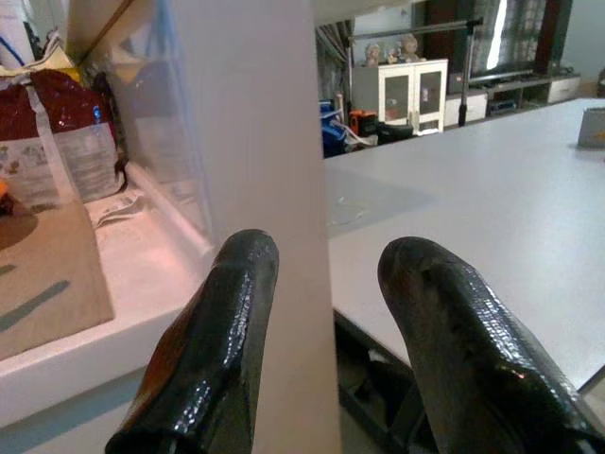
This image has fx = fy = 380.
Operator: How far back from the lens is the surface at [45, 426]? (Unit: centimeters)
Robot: 24 cm from the camera.
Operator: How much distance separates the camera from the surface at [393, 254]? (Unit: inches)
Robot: Maybe 4 in.
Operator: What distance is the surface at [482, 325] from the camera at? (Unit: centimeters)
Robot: Its depth is about 6 cm.
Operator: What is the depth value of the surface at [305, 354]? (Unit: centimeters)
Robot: 34 cm from the camera.
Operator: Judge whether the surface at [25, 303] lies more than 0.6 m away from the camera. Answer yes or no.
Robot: no
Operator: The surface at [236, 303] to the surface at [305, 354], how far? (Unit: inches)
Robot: Just about 12 in.
